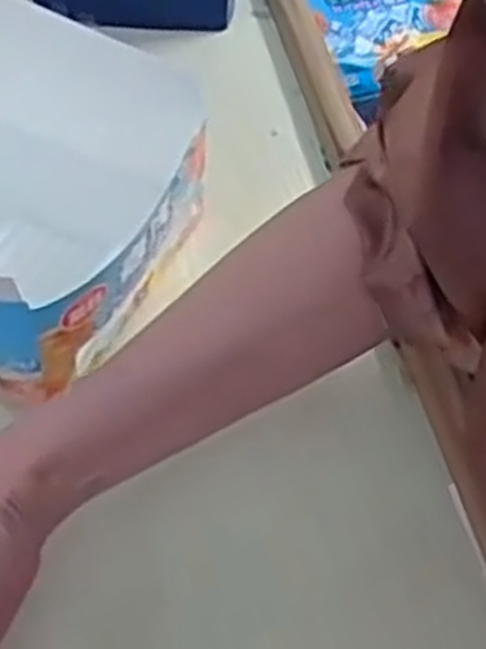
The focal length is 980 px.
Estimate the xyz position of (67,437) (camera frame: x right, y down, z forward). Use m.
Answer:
(-0.069, 0.043, 0.402)

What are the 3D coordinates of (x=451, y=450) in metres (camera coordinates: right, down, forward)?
(0.098, 0.057, 0.476)

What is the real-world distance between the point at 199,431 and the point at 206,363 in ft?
0.116

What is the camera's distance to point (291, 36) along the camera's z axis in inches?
26.03

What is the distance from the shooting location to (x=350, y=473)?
51.8 cm

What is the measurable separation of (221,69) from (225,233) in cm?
13.9

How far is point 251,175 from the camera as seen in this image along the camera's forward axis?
59.1cm

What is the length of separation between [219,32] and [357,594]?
0.369 metres

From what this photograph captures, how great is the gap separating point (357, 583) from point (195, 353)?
17.1 centimetres

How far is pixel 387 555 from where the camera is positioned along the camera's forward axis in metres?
0.520

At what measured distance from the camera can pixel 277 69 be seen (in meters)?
0.638

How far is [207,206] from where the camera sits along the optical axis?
564 mm

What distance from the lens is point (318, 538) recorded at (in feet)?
1.682

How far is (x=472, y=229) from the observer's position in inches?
14.01

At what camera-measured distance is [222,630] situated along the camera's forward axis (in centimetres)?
49.3

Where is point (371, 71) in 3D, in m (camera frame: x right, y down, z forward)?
(0.091, -0.179, 0.675)
